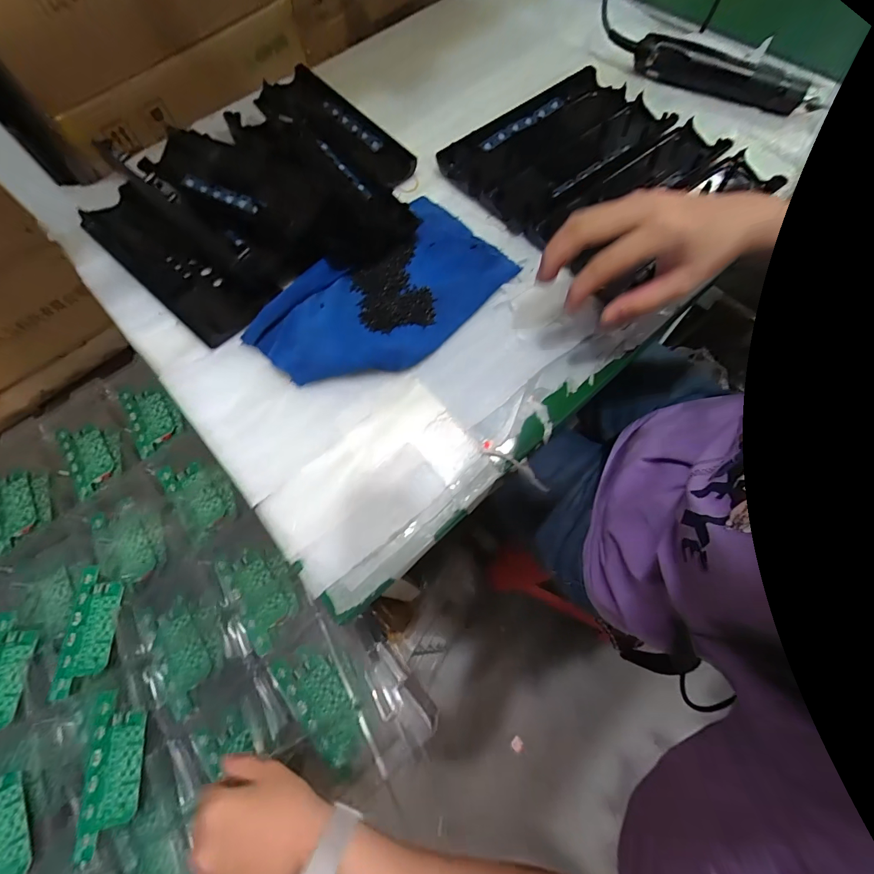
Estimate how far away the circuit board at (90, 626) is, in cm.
47.7
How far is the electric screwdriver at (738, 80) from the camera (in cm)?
47.1
